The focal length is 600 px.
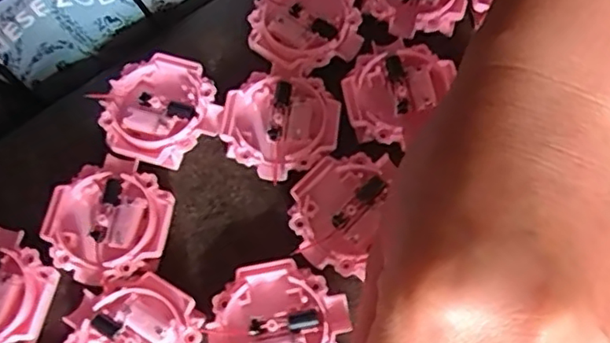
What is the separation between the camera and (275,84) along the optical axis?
0.28 m

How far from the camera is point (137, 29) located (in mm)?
336

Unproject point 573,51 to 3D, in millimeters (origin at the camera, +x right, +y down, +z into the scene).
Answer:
(82, -37, 184)

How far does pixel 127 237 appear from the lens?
0.832 ft

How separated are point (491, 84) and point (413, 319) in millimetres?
77

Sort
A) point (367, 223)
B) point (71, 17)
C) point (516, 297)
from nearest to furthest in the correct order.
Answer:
point (516, 297) < point (367, 223) < point (71, 17)

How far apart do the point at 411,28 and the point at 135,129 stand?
5.44 inches

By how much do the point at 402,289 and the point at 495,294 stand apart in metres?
0.02

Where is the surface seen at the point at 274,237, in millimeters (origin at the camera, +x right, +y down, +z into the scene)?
(-13, 29, 267)

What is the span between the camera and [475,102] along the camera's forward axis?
0.594ft

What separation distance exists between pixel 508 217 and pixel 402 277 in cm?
3.2

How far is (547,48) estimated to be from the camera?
18.4 cm

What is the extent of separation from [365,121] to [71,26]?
0.16 metres

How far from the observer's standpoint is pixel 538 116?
176 millimetres

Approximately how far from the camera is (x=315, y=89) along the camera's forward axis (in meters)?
0.28

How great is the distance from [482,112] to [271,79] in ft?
0.40

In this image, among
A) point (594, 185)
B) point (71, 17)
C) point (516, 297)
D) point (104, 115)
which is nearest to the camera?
point (516, 297)

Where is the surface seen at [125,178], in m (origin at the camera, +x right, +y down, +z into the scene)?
(-0.078, 0.003, 0.263)

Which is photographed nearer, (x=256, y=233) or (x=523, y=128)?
(x=523, y=128)

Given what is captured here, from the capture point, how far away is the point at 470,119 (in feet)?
0.59

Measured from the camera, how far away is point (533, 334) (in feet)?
0.47

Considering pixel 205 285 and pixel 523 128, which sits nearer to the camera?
pixel 523 128

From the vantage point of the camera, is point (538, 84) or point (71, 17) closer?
point (538, 84)
